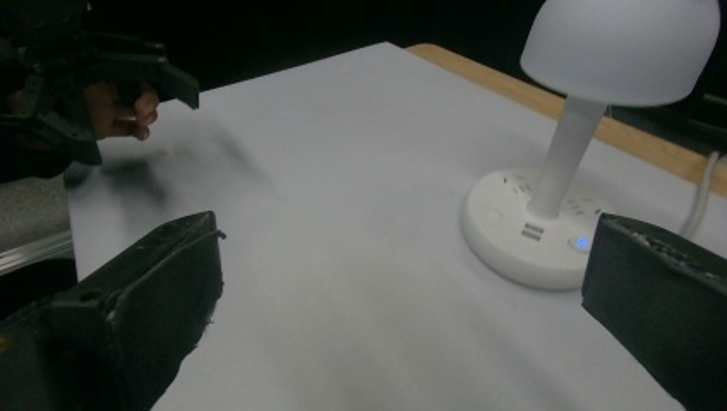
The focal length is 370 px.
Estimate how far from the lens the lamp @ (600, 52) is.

18.0 cm

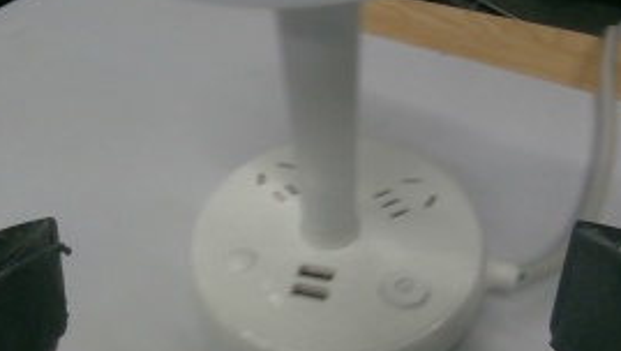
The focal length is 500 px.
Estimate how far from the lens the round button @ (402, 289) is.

17.8 cm

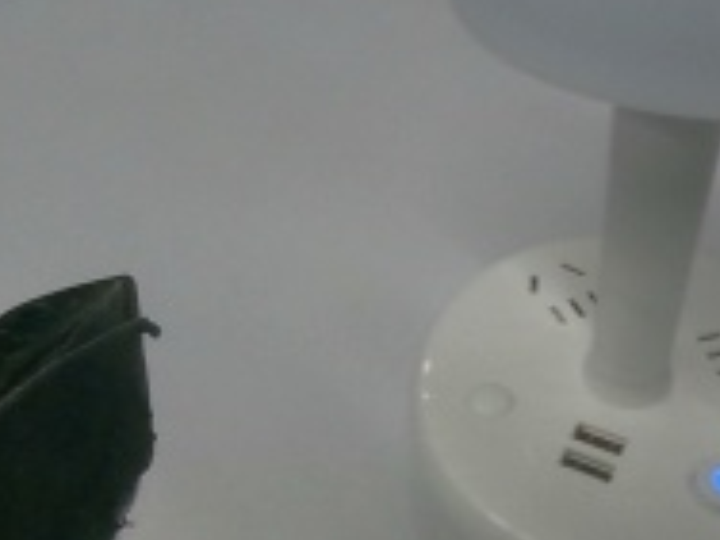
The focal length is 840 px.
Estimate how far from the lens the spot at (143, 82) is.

41.4 cm

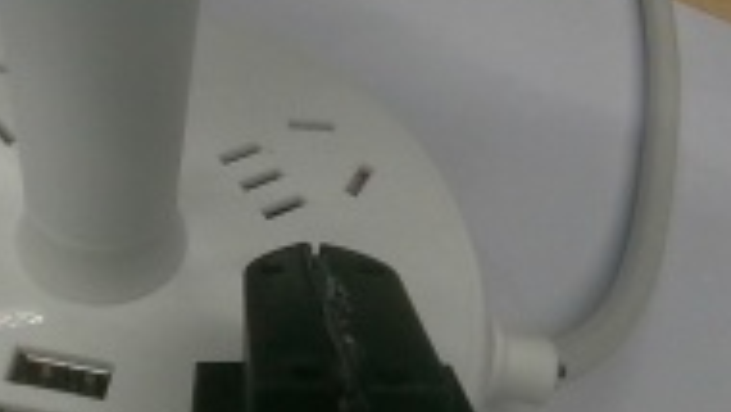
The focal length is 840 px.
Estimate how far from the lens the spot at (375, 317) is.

8.5 cm

